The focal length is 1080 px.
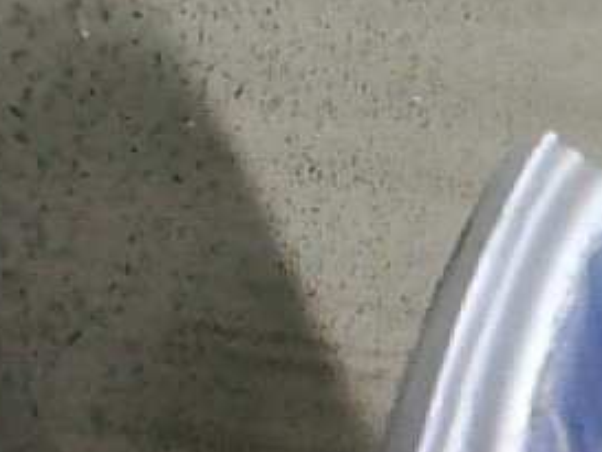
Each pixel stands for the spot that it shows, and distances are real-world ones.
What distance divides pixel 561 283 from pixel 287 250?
16.6 cm

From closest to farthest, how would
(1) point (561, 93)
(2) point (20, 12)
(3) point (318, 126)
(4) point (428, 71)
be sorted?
(2) point (20, 12)
(3) point (318, 126)
(4) point (428, 71)
(1) point (561, 93)

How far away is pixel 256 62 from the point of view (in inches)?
9.98

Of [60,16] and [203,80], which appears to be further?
[203,80]

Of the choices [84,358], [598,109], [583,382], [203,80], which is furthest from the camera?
[598,109]

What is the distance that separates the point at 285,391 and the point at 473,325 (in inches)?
7.16

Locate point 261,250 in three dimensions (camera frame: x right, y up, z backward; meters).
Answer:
(-0.009, -0.006, -0.264)

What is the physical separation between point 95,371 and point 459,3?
0.721ft

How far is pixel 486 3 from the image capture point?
0.404 metres

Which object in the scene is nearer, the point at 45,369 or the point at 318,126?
the point at 45,369

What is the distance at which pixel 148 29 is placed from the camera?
0.705 feet

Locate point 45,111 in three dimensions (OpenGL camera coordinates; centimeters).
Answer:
(-4.3, 1.9, -19.1)

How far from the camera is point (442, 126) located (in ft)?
1.227

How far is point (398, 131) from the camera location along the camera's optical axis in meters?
0.337

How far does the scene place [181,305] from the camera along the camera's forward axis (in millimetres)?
234

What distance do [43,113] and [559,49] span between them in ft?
1.205

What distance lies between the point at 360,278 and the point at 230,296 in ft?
0.249

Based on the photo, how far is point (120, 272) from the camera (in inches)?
8.43

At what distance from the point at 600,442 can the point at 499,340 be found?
5.6 centimetres

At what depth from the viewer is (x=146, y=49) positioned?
0.705ft

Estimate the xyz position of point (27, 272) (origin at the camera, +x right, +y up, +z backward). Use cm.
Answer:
(-4.6, -0.8, -19.1)

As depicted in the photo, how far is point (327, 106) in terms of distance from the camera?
29.0 cm

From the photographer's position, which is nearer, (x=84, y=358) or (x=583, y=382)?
(x=583, y=382)
